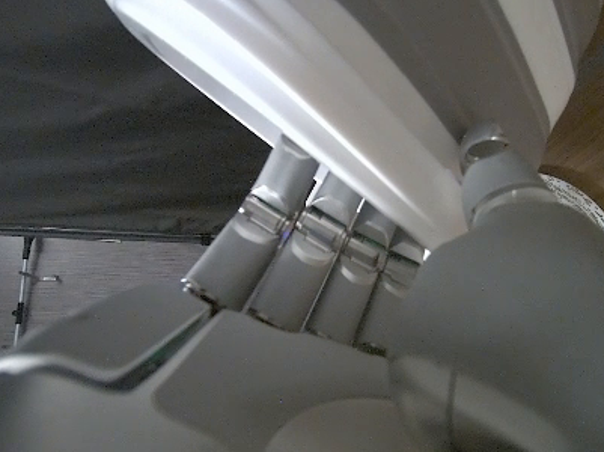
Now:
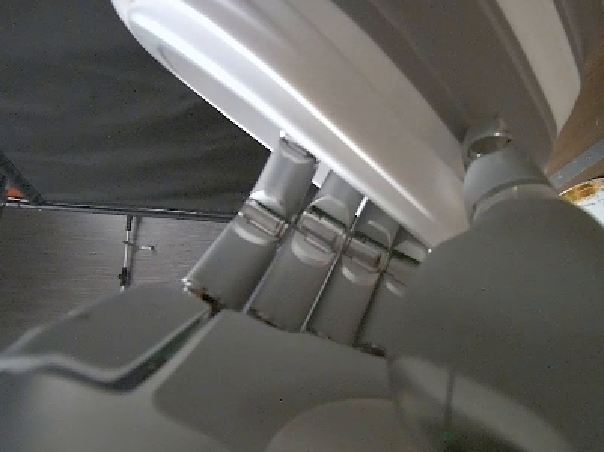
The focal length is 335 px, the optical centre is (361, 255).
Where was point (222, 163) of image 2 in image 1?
[142, 176]
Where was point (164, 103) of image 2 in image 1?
[72, 108]
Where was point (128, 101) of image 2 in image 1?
[26, 105]
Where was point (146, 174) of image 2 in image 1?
[49, 188]
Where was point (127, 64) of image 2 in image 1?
[25, 63]
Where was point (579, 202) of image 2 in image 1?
hidden
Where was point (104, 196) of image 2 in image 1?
out of view
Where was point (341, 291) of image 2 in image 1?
moved
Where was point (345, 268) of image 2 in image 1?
moved
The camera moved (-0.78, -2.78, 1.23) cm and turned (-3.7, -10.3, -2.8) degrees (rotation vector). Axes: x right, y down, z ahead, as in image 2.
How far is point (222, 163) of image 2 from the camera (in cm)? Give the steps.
In image 1: (142, 176)
Lens distortion: small, but non-square pixels can throw off triangulation
Depth ~ 68.6 cm
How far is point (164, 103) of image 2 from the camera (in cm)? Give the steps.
In image 1: (72, 108)
Lens distortion: small, but non-square pixels can throw off triangulation
Depth ~ 55.6 cm
